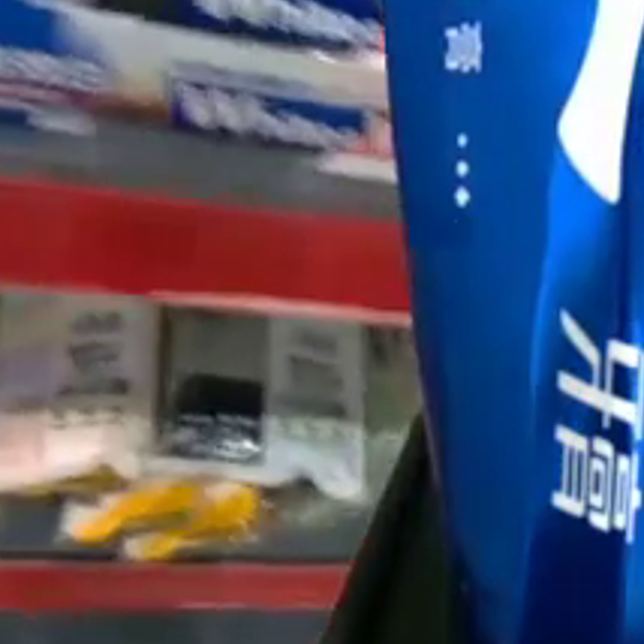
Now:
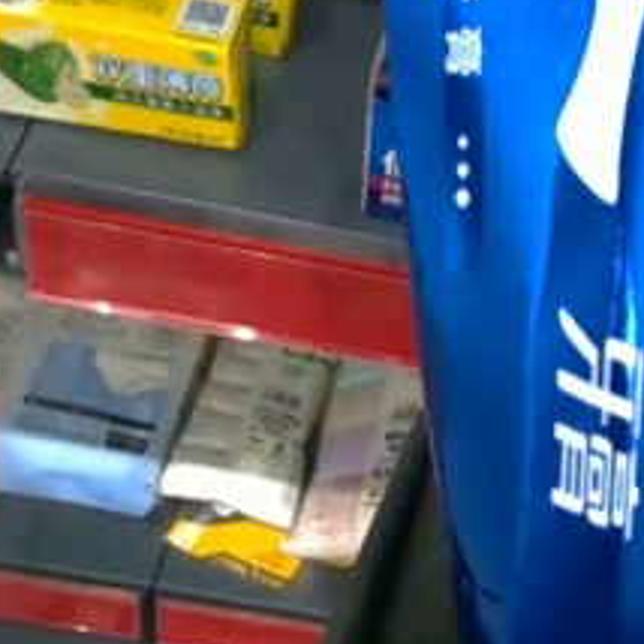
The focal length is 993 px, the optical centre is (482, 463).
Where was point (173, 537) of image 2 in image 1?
out of view
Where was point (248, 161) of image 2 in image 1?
out of view
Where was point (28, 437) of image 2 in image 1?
out of view
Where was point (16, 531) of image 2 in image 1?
out of view
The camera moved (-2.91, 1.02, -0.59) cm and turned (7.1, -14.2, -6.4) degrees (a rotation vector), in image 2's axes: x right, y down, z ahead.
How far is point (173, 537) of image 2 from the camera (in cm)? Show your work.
Match in image 1: out of view, so can't triangulate
Depth ≈ 73.6 cm
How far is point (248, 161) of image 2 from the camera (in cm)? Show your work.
Match in image 1: out of view, so can't triangulate
Depth ≈ 37.6 cm
